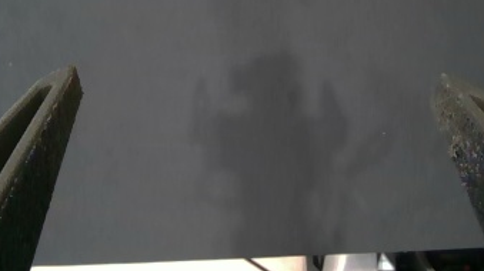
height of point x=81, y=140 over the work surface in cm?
approx. 0.0 centimeters
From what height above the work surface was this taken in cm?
approx. 40.4 centimeters
